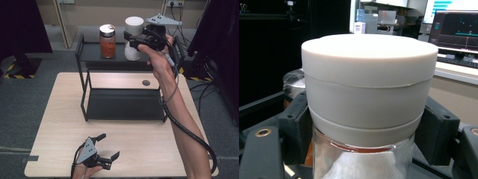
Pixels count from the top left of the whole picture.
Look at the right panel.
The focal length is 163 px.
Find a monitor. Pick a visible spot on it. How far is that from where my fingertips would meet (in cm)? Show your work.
Where the fingertips would meet: pixel (359, 98), depth ≈ 11.2 cm
Monitor: pixel (469, 30), depth ≈ 146.6 cm
Forward = object depth - fingertip depth = 146.6 - 11.2 = 135.4 cm
Right of the fingertips ≈ 111.2 cm
Down from the fingertips ≈ -54.0 cm
Distance = √(forward² + right² + down²) = √(135.4² + 111.2² + (-54.0)²) = 183.3 cm
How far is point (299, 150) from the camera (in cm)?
7.5
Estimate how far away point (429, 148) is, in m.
0.079
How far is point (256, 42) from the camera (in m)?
1.193
